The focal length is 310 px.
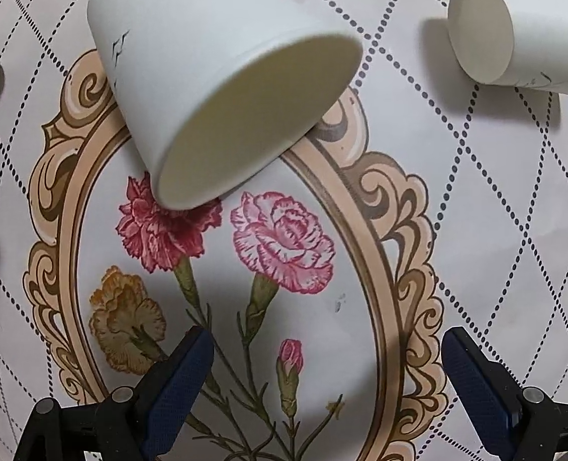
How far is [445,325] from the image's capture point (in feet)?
0.440

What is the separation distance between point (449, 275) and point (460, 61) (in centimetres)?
10.9

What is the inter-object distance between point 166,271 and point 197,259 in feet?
0.051

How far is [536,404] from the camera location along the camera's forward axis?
5.2cm

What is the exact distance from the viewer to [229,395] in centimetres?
13.3

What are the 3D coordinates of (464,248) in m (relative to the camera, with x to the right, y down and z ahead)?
(0.086, 0.008, 0.131)

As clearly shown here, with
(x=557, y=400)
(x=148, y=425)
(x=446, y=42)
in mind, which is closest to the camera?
(x=148, y=425)

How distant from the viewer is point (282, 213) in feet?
0.418

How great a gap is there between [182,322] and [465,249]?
0.137 meters

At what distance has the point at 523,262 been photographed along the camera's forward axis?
0.437 feet

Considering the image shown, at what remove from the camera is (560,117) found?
127mm

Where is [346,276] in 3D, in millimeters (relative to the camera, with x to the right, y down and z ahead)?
(26, 20, 130)

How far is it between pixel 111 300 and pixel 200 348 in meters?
0.056

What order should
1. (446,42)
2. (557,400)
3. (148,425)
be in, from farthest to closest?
(557,400) > (446,42) > (148,425)

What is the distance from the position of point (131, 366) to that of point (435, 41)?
223 mm

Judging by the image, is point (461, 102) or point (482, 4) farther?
point (461, 102)

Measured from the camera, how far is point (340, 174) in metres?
0.126

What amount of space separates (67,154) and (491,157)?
210 mm

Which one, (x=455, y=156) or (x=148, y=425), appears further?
(x=455, y=156)

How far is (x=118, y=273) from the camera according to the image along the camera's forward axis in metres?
0.127

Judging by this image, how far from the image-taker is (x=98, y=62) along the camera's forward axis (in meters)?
0.117

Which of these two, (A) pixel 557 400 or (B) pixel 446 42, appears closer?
(B) pixel 446 42

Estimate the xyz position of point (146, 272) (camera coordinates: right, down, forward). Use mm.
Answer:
(-61, 18, 127)
